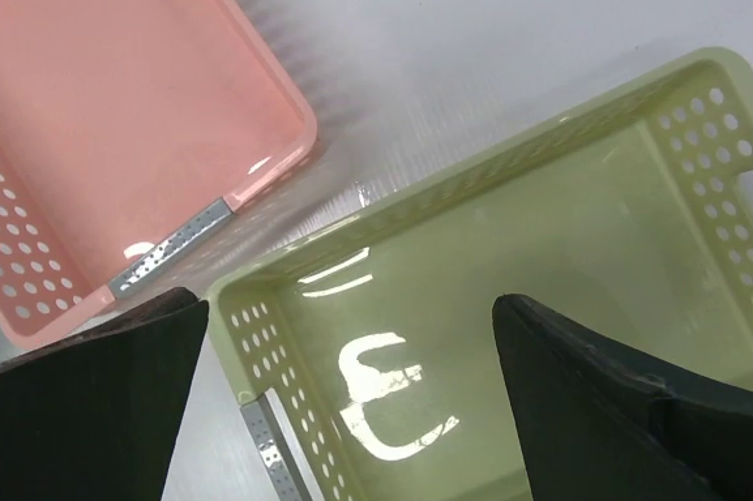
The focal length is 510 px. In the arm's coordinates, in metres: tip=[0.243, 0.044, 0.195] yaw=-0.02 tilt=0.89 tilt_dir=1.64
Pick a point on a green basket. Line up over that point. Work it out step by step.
Green basket: at (610, 213)
Where the gripper would land: (383, 274)
Offset right in the picture: about 0.145 m
Offset up in the picture: about 0.040 m
Picture right, in the arm's axes = (cos(yaw), sin(yaw)) = (cos(-0.02), sin(-0.02)) = (1.000, -0.020)
Picture up, in the arm's axes = (-sin(yaw), cos(yaw)) = (0.020, 1.000)
Move = offset right * picture right + offset up * picture up = 0.145 * (1.000, -0.020) + 0.040 * (0.020, 1.000) = (0.146, 0.037) m
Target = tip + move = (0.243, 0.044) + (0.146, 0.037) = (0.389, 0.081) m
Length of the move = sqrt(0.146^2 + 0.037^2) = 0.151 m
Lined up already (within 0.02 m)? 0.151 >= 0.02, so no
